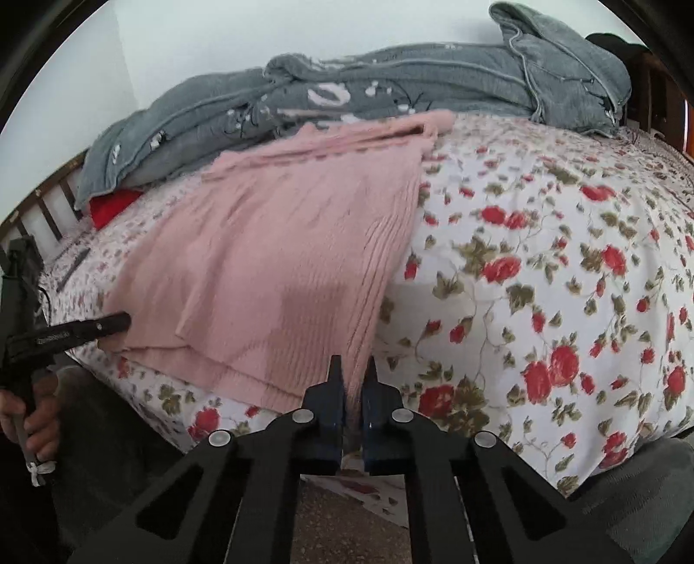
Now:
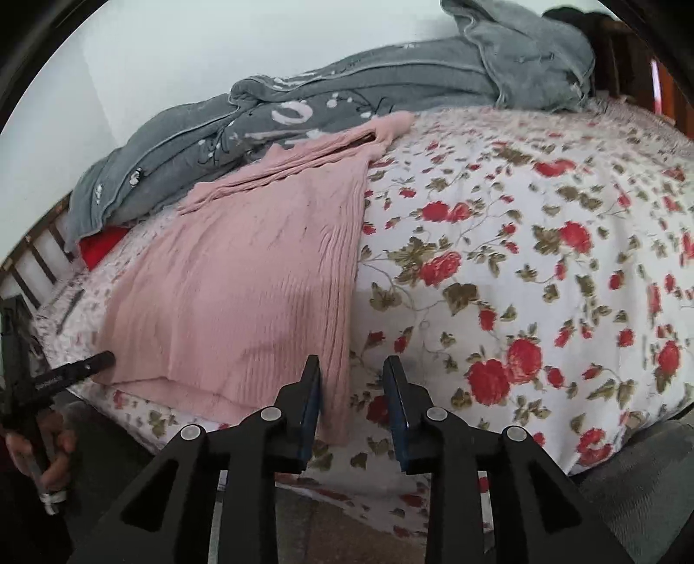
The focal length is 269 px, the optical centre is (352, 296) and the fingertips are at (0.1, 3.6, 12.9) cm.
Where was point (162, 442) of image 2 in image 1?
[173, 420]
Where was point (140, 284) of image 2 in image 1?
[160, 247]
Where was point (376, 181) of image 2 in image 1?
[432, 175]
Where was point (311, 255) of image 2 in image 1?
[357, 240]
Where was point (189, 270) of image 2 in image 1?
[218, 239]
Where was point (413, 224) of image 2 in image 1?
[474, 223]
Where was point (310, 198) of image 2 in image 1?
[358, 182]
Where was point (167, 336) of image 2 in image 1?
[191, 304]
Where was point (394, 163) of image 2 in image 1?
[448, 160]
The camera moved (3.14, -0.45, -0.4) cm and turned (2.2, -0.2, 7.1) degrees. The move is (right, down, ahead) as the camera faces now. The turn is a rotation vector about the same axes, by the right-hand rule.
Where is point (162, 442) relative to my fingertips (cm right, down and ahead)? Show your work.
Match in image 1: (173, 420)
Lens distortion: too large to triangulate
Depth by eye ~ 13.6 cm
Right of the camera ~ -13.8 cm
Down from the camera ~ 10.6 cm
From the fingertips = (right, down, depth) - fingertips = (-13.8, 10.6, 13.6) - (0.1, 3.6, 12.9) = (-13.9, 7.0, 0.7) cm
Between the fingers? no
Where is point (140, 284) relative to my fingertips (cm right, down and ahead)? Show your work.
Match in image 1: (160, 247)
Lens distortion: too large to triangulate
Depth by eye ~ 23.5 cm
Right of the camera ~ -24.2 cm
Down from the camera ~ -1.3 cm
From the fingertips = (right, down, depth) - fingertips = (-24.2, -1.3, 23.5) - (0.1, 3.6, 12.9) = (-24.3, -4.9, 10.6) cm
Between the fingers? no
